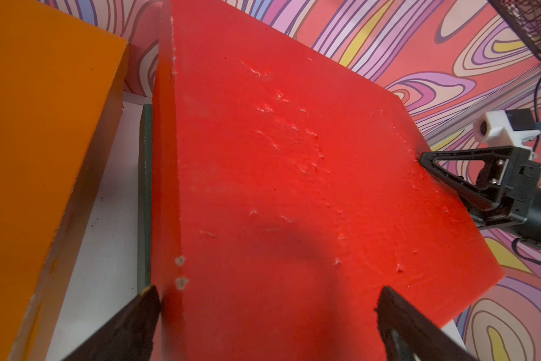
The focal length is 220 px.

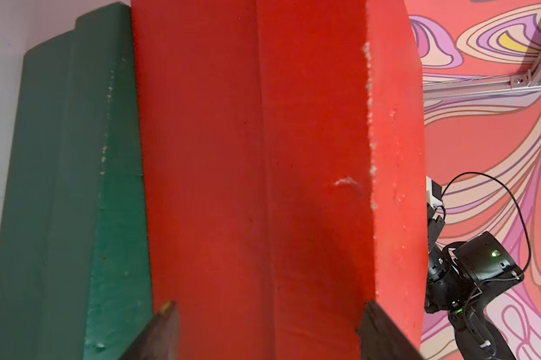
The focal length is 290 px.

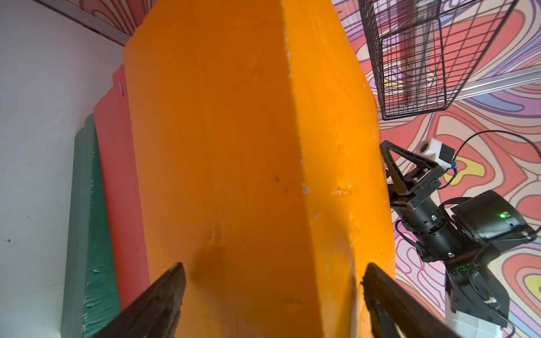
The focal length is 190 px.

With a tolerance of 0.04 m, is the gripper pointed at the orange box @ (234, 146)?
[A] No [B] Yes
A
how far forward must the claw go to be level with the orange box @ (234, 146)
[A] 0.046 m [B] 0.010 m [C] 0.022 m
B
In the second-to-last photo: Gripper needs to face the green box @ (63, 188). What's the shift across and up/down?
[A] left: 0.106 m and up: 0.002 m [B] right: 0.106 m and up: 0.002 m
A
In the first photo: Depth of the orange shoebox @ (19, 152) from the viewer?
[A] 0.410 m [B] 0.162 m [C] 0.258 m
B
